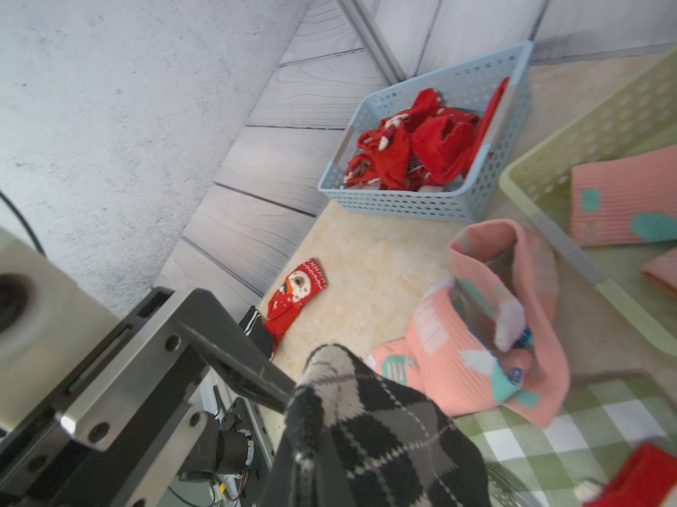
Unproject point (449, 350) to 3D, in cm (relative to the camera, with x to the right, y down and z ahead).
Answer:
(11.2, 9.4, 30.4)

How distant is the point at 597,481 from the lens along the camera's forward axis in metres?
0.241

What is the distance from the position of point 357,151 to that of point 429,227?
217mm

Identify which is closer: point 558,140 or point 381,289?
point 558,140

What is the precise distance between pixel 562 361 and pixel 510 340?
0.042 metres

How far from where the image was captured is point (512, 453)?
0.275 m

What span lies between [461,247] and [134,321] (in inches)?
12.22

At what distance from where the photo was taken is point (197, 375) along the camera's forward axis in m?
0.136

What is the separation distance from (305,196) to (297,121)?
0.156 m

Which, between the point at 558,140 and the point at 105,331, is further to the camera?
the point at 558,140

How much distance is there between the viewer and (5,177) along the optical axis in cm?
39.9

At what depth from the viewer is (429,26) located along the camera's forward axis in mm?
569

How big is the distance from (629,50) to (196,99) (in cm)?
62.6

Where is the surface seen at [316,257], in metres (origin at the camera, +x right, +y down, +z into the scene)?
(-0.051, 0.010, 0.603)

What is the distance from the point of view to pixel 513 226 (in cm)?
29.7

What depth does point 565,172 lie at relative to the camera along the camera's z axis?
0.339 metres

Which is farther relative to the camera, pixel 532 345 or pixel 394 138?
pixel 394 138

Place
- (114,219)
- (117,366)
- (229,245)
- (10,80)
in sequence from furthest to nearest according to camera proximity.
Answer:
(229,245) > (114,219) > (10,80) > (117,366)

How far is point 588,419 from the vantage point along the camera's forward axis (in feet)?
0.830

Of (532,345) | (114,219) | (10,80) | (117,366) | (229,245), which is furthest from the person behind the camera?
(229,245)

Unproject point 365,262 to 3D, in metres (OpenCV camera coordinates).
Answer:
(0.044, 0.017, 0.511)

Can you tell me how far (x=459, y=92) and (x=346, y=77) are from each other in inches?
10.30

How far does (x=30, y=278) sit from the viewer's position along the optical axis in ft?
0.217
